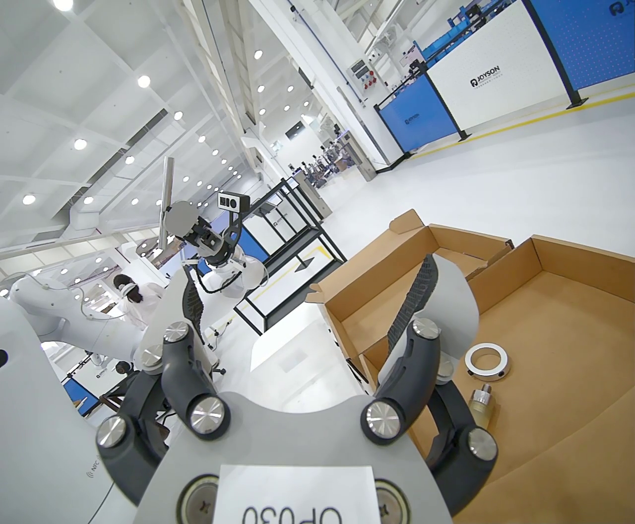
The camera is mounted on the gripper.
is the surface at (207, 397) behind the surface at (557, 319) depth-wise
no
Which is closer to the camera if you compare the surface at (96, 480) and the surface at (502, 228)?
the surface at (96, 480)
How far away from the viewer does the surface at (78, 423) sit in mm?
389 mm
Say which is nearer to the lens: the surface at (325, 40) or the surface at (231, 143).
the surface at (325, 40)
